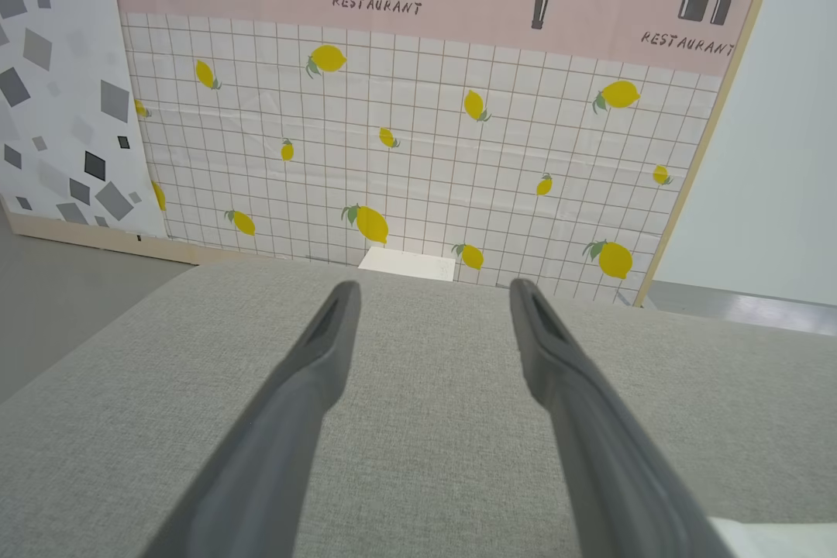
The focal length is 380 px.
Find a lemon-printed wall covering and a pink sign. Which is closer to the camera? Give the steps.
Lemon-printed wall covering: at (487, 156), depth ≈ 80.1 cm
Pink sign: at (663, 33), depth ≈ 66.0 cm
Depths: 66.0 < 80.1
Closer: pink sign
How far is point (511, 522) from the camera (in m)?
0.20
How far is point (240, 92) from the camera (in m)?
0.81
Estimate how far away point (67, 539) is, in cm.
17.7
